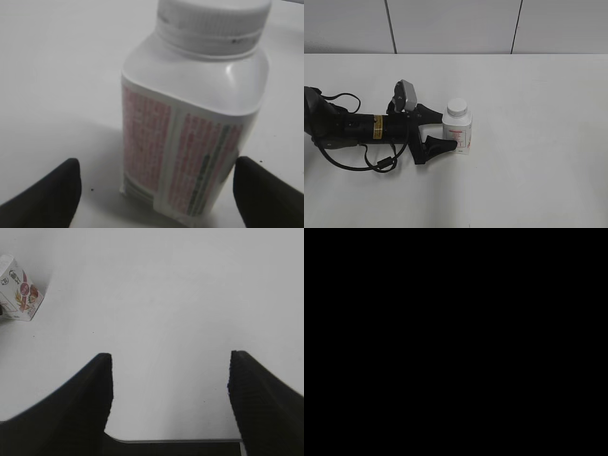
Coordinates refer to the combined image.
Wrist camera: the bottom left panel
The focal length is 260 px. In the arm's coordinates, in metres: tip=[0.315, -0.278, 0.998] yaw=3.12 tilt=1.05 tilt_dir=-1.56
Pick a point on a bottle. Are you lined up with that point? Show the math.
Bottle: at (19, 295)
Spot straight below the gripper: (183, 452)
Error right in the image ≈ -0.228 m
Error up in the image ≈ 0.206 m
Image right, in the arm's axes = (cos(yaw), sin(yaw)) = (cos(3.12), sin(3.12)) = (-1.000, 0.022)
Image up, in the arm's axes = (-sin(yaw), cos(yaw)) = (-0.022, -1.000)
Move = error right · image right + error up · image up = -0.228 · (-1.000, 0.022) + 0.206 · (-0.022, -1.000) = (0.223, -0.211) m
Goal = tip + move = (0.315, -0.278) + (0.223, -0.211) = (0.538, -0.489) m
Length of the move = √(0.223² + (-0.211)²) = 0.307 m
Lined up (within 0.02 m)? 0.307 ≥ 0.02, so no
